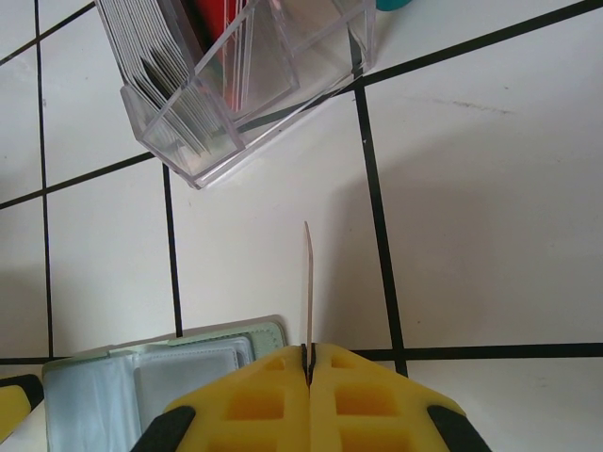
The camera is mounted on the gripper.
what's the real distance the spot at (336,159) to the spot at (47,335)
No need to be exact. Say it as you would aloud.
one hundred ninety-eight millimetres

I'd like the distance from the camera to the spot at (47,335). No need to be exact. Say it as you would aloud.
two hundred fifteen millimetres

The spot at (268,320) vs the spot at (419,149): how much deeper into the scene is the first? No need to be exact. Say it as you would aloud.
twenty-two millimetres

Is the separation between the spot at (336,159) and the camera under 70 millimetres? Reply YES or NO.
NO

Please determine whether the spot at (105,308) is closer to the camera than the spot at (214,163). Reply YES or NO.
NO

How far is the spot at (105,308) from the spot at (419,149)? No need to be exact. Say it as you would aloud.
one hundred seventy-two millimetres

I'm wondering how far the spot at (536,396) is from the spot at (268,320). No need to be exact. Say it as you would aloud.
ninety-four millimetres

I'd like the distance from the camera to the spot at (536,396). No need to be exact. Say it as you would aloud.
one hundred ten millimetres

